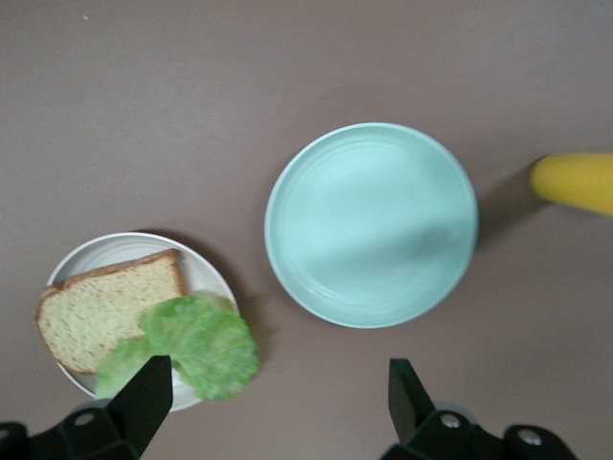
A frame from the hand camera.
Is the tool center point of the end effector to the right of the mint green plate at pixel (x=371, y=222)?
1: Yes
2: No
2: No
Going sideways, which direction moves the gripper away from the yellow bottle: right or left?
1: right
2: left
2: left
